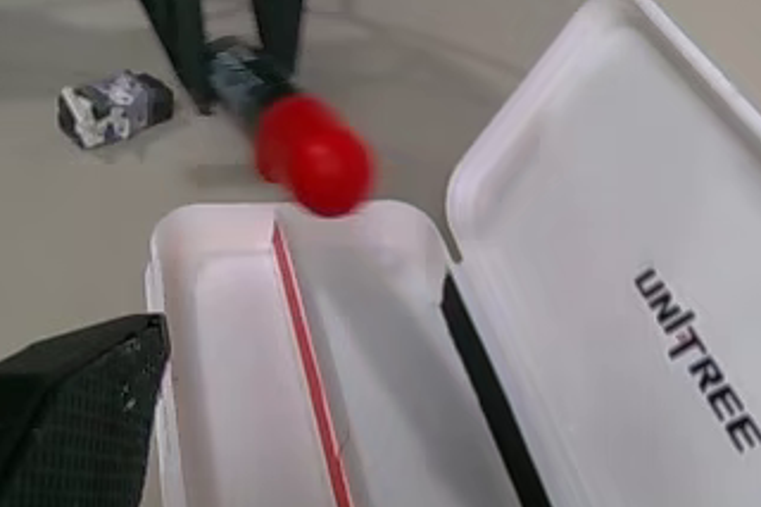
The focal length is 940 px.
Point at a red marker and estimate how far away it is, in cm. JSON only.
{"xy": [312, 153], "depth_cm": 22.9}
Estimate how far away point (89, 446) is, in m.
0.08
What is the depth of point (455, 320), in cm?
27.7
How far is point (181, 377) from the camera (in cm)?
25.3
